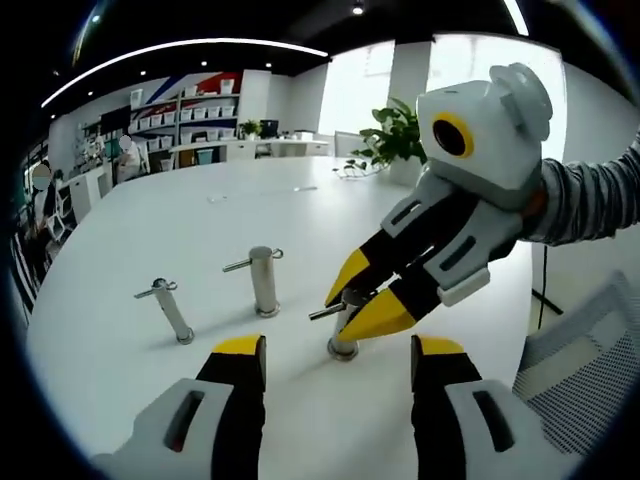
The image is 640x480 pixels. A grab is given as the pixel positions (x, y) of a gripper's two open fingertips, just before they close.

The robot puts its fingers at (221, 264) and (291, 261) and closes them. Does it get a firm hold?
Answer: No

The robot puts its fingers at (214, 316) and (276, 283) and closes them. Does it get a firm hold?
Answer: No

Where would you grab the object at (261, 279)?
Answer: [[233, 271], [294, 294]]

